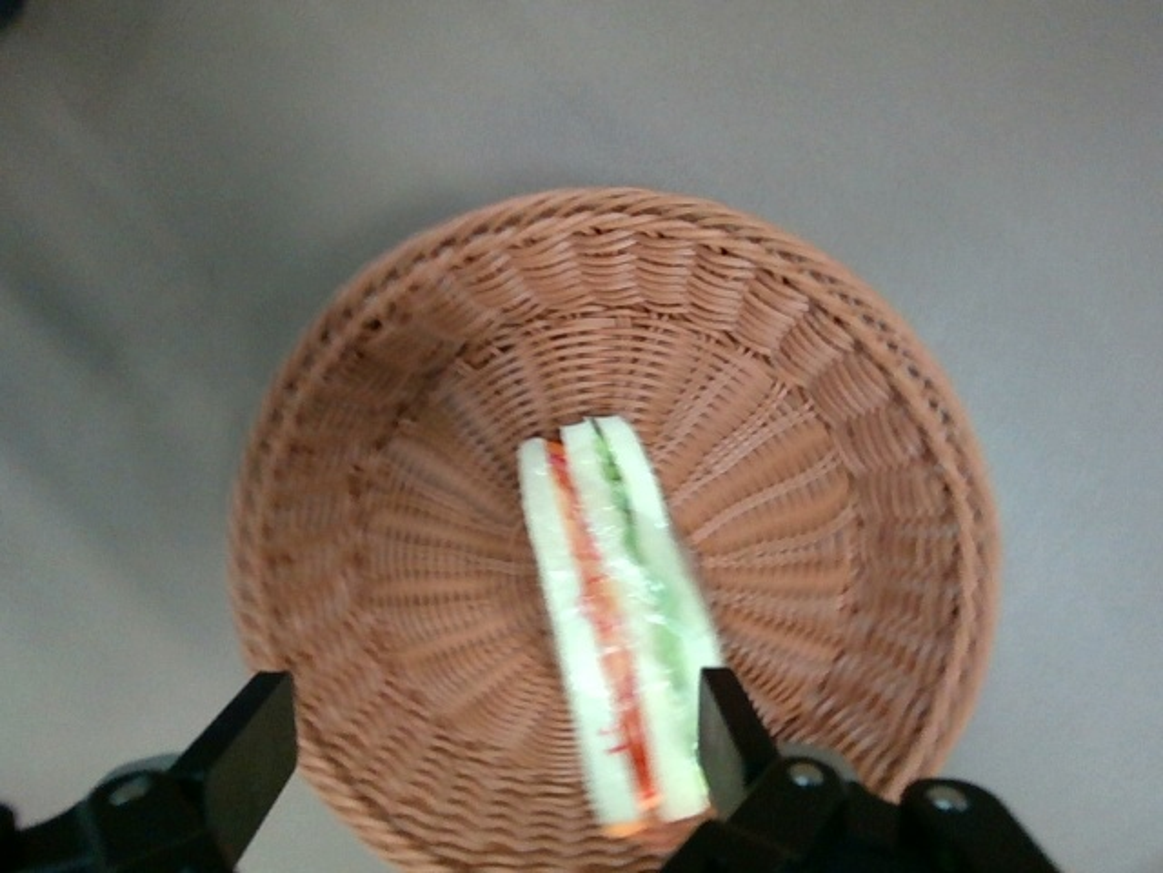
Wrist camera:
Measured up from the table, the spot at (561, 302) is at 15 millimeters.
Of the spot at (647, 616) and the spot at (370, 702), the spot at (370, 702) is lower.
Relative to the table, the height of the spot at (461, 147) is 0 millimeters.
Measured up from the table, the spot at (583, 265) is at 32 millimeters.
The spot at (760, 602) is 16 millimeters above the table.
